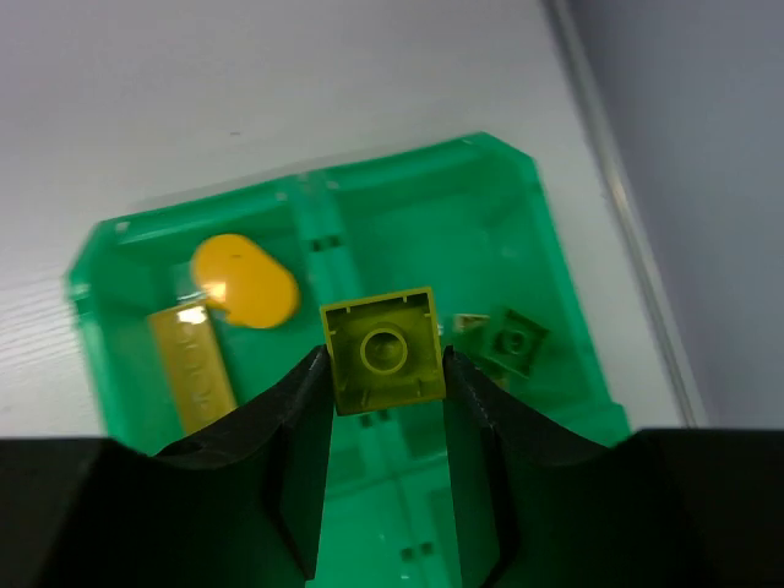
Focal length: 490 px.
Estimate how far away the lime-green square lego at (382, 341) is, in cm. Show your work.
True size ≈ 3.2 cm
Endpoints: (375, 296), (393, 405)
Size in the image = √((393 - 375)² + (405 - 296)²) = 110 px
Distance from the camera = focal length · true size / size in the image = 490 · 3.2 / 110 = 14.3 cm
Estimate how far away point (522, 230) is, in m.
0.273
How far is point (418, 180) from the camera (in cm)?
29.6
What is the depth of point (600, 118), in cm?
36.4
